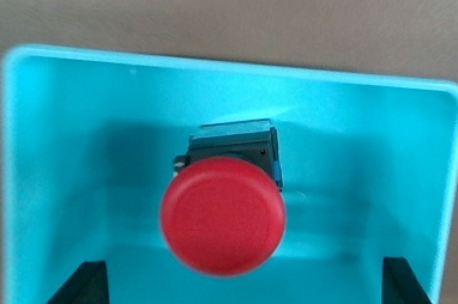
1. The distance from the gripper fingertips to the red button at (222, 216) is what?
Estimated at 34mm.
